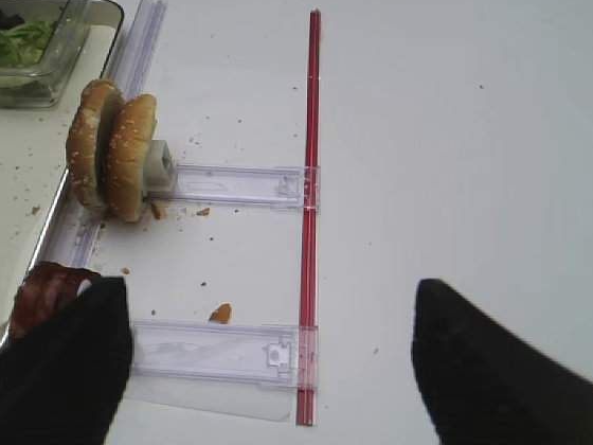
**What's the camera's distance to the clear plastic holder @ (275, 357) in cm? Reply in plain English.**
It's roughly 33.3 cm from the lens.

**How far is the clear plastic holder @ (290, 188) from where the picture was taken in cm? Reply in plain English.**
It's 41.2 cm away.

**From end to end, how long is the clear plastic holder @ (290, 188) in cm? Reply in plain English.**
About 11.4 cm, I think.

